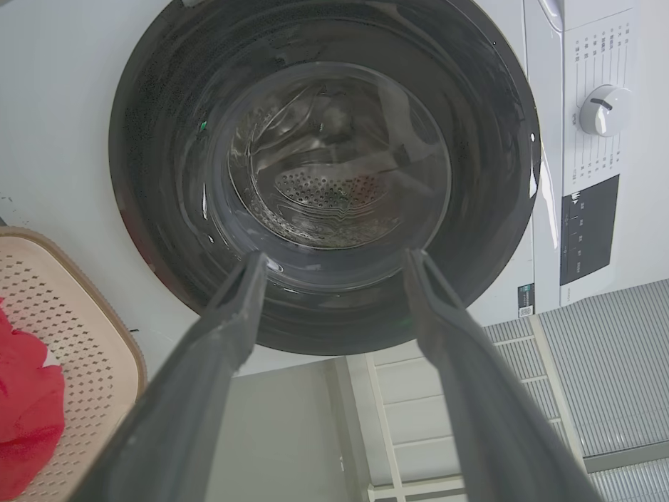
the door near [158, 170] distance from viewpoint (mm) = 399
